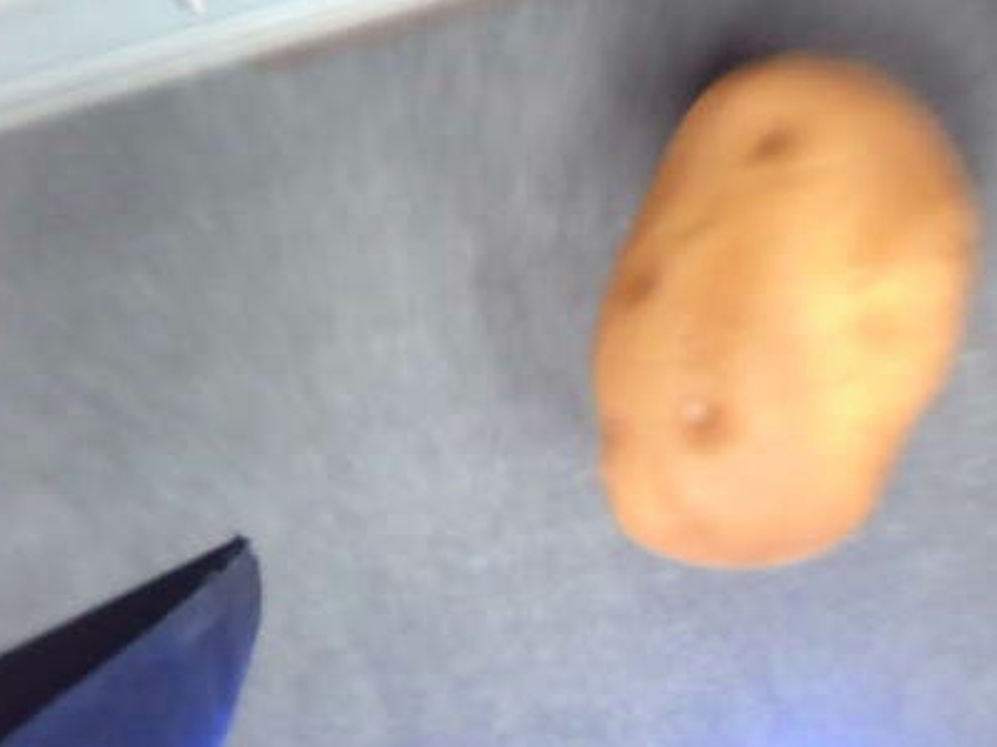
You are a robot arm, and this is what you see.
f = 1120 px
### Tell me how far the end effector's fingertips are from the potato.
Roughly 0.070 m

